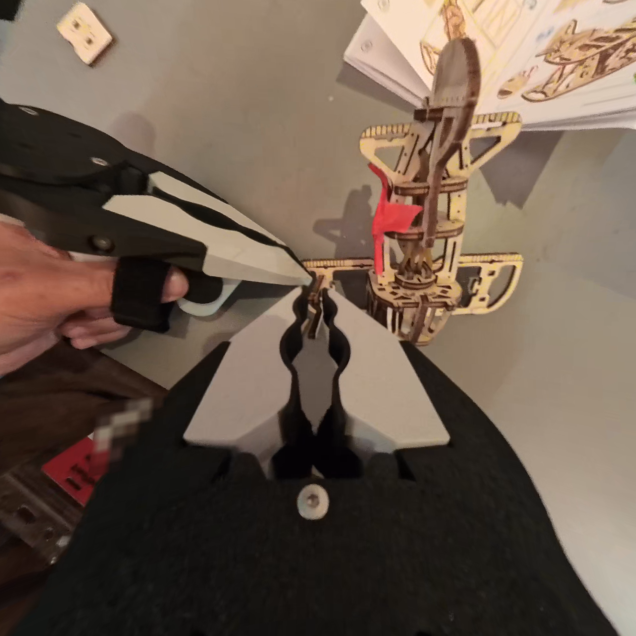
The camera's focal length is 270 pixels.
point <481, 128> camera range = 0.110 m.
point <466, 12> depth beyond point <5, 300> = 0.031 m.
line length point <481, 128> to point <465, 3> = 0.101 m.
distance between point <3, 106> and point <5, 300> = 0.082 m.
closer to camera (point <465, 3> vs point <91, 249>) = Point <91, 249>.
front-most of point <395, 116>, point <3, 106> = Point <3, 106>.
